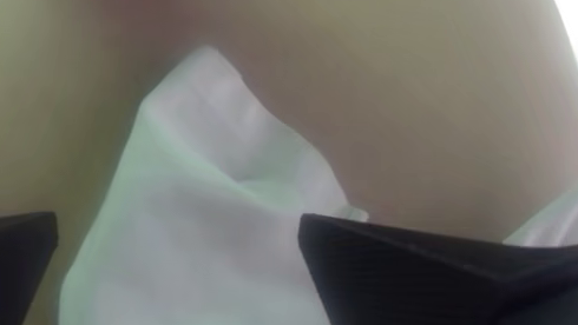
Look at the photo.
Question: Tell me how far into the scene point 61,254 sits, measured from the camera. (in cm) A rough figure will do.
Answer: About 16 cm

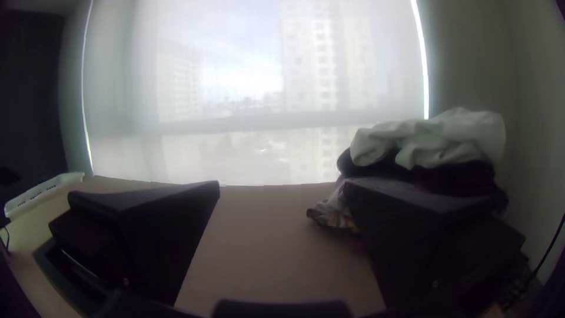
Question: Tell me how far into the scene point 369,196 sits, measured from the camera. (in cm) A rough figure will do.
Answer: About 8 cm

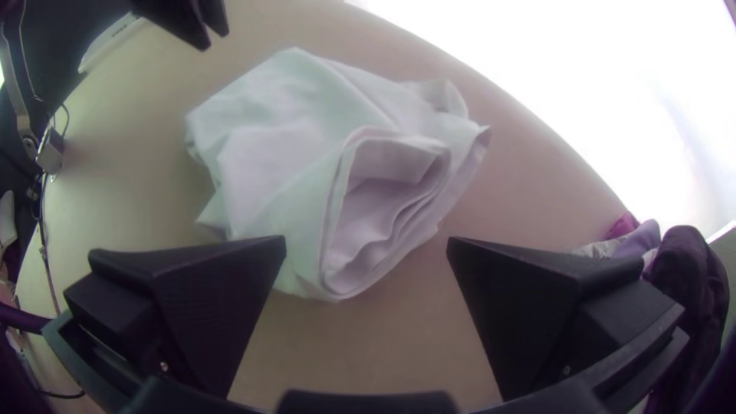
Question: Tell me how far into the scene point 543,138 sits, measured from the camera. (in cm) A rough figure will do.
Answer: About 32 cm

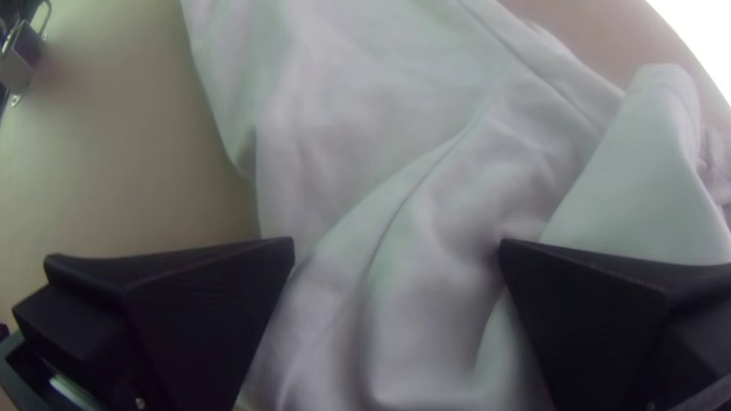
Question: Tell me how far into the scene point 566,379 sits, measured from the camera. (in cm) A rough figure will do.
Answer: About 7 cm

